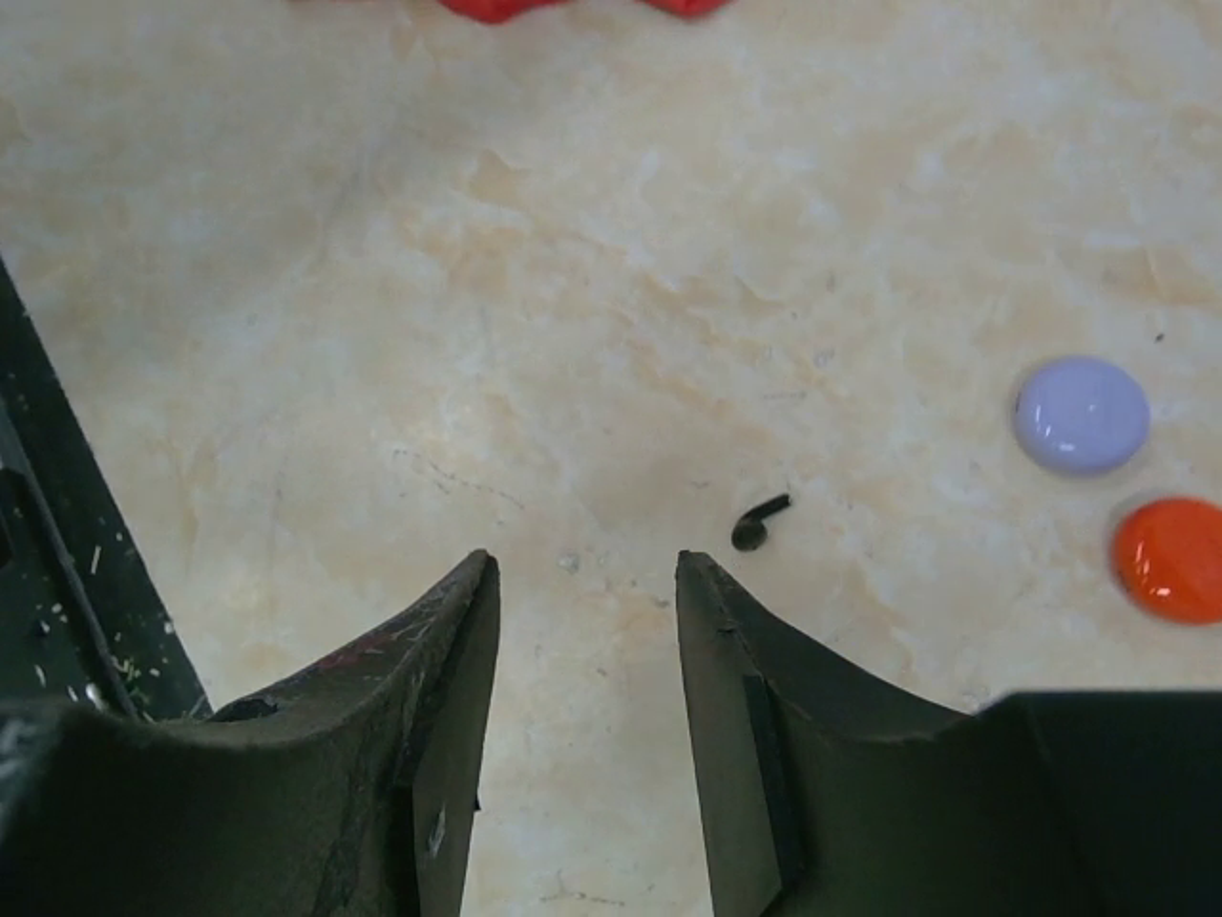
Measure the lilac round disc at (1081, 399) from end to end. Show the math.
Actual size ≈ 4.9 cm
Edges: (1081, 356), (1081, 472)
Size in the image = 472 - 356 = 116 px
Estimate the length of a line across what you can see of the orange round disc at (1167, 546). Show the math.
Actual size ≈ 4.5 cm
Edges: (1167, 499), (1167, 618)
Size in the image = 618 - 499 = 119 px
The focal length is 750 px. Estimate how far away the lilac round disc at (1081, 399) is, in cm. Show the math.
Depth = focal length × actual size / size in the image = 750 × 4.9 / 116 = 31.7 cm
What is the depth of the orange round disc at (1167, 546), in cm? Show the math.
Depth = focal length × actual size / size in the image = 750 × 4.5 / 119 = 28.4 cm
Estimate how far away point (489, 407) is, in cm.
34.8
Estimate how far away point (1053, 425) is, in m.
0.299
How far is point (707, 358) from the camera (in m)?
0.343
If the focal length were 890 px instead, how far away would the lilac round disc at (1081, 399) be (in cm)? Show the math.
Depth = focal length × actual size / size in the image = 890 × 4.9 / 116 = 37.6 cm
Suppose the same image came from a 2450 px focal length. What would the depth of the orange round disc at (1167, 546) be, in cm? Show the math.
Depth = focal length × actual size / size in the image = 2450 × 4.5 / 119 = 92.6 cm
